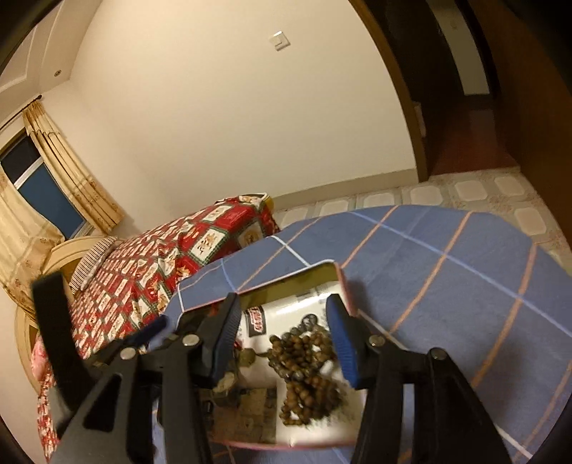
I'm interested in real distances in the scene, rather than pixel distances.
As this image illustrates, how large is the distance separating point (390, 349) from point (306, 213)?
1443 millimetres

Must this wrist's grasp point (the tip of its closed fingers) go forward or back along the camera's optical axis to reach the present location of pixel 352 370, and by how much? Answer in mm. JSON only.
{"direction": "back", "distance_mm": 62}

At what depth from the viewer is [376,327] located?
16.6cm

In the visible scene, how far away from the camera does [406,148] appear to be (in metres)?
1.010

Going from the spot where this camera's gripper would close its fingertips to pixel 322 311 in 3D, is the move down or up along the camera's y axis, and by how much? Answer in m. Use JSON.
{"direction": "down", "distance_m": 0.031}

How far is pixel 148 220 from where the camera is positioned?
2.124 metres

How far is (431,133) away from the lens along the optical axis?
1399 millimetres

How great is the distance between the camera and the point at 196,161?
1566 mm

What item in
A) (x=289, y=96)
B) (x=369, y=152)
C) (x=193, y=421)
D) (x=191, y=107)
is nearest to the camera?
(x=193, y=421)

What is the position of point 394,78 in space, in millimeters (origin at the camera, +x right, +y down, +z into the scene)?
(576, -824, 743)

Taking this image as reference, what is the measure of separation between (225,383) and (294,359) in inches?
3.17

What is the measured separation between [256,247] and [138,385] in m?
0.290

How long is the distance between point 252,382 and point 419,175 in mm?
1378

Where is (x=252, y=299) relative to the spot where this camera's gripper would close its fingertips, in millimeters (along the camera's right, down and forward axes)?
(-30, 24, 99)

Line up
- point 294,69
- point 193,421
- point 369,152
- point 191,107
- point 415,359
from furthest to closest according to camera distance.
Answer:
1. point 191,107
2. point 369,152
3. point 294,69
4. point 415,359
5. point 193,421

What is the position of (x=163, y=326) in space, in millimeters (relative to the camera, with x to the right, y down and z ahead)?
(-131, 94, 212)

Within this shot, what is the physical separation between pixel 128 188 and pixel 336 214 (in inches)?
95.81

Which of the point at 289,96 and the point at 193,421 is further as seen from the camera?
the point at 289,96

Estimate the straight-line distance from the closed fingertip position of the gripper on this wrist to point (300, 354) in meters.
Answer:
0.067

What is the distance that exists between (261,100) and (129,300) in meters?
1.195

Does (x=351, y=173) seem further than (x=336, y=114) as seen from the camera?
Yes

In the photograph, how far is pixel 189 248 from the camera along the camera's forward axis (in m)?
0.481

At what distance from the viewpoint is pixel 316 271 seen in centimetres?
20.1

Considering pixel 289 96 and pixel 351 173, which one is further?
pixel 351 173

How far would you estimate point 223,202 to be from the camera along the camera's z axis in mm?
669

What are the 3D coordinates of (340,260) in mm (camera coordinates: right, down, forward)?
(68, 19, 238)

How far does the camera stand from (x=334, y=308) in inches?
4.17
